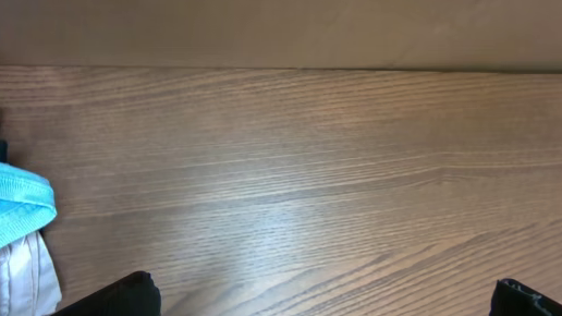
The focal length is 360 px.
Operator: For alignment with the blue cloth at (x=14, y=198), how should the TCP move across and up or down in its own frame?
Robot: It's 23.4 cm to the left and 6.6 cm down.
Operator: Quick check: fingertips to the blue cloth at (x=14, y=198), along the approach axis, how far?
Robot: Close to 15.5 cm.
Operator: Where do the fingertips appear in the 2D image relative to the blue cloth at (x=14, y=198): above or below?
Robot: In the 2D image, the fingertips are below the blue cloth at (x=14, y=198).
